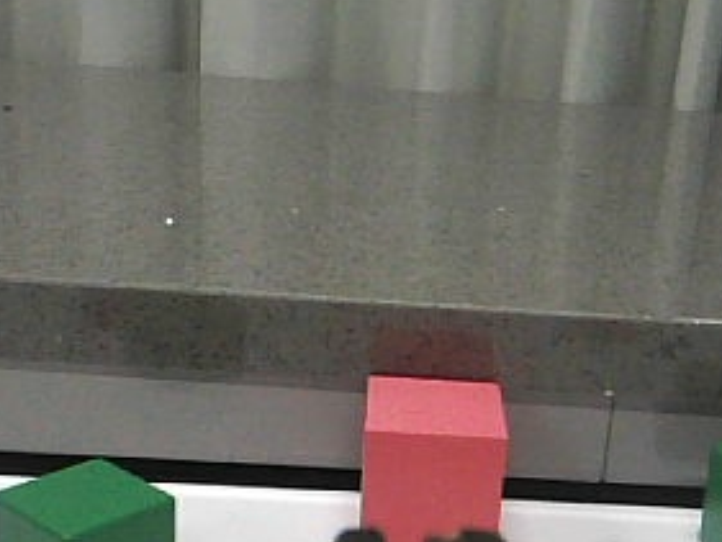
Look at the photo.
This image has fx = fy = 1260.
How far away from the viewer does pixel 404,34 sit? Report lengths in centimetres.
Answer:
117.7 centimetres.
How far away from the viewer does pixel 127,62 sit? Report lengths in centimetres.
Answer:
118.2 centimetres.
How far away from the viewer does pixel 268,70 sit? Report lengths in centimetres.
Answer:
117.1 centimetres.
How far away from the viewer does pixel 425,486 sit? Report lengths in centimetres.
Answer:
51.7 centimetres.
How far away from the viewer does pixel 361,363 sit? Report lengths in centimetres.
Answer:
57.2 centimetres.
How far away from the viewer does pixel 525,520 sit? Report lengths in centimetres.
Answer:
56.8 centimetres.
